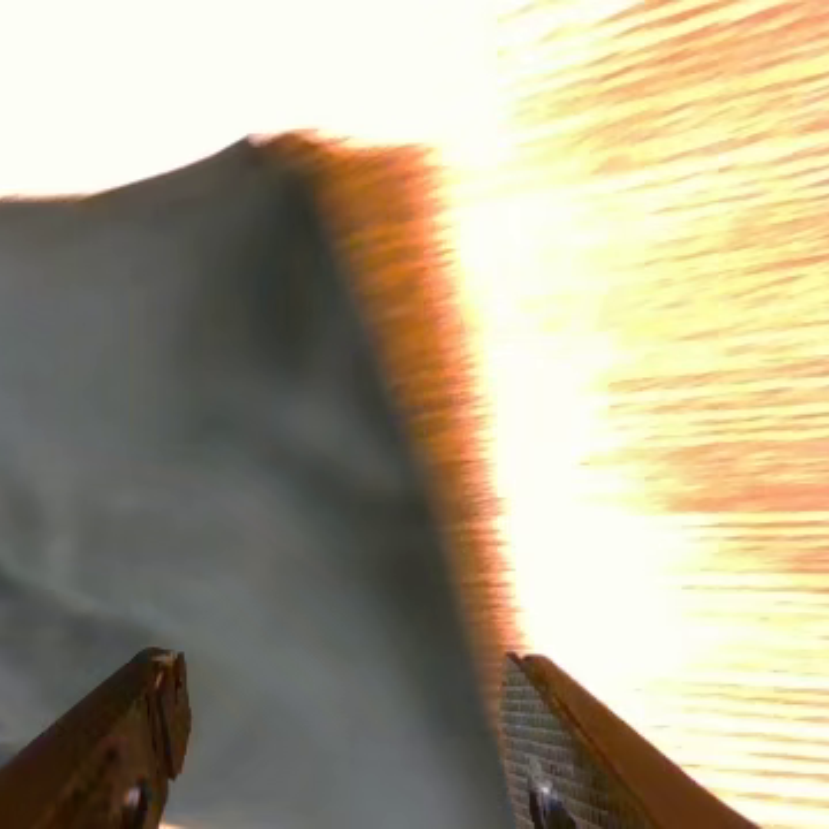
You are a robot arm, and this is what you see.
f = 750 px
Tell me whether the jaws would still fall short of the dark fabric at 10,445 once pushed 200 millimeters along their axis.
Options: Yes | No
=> No
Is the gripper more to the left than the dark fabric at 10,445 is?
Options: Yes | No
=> No
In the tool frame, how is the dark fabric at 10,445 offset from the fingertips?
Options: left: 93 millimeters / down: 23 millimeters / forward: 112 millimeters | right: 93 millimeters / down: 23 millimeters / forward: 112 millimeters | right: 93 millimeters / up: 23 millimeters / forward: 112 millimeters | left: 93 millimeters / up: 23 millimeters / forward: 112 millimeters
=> left: 93 millimeters / down: 23 millimeters / forward: 112 millimeters
